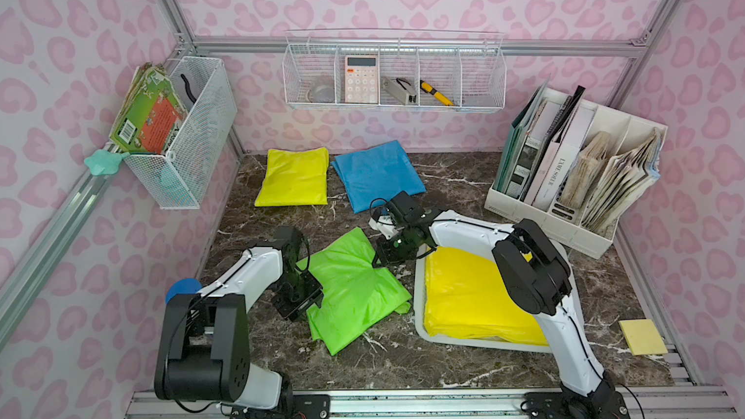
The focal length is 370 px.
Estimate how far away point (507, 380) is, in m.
0.792
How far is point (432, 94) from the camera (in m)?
0.999
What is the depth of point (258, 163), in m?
1.212
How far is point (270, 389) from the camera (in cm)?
62.2
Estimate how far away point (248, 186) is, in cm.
115.1
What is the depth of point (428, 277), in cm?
85.8
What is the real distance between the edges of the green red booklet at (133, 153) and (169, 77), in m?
0.177
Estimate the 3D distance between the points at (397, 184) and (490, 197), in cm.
27.5
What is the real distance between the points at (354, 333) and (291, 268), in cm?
25.3
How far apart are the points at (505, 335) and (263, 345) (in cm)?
54.4
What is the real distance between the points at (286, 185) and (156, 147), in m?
0.396
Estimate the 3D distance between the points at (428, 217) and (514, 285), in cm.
23.5
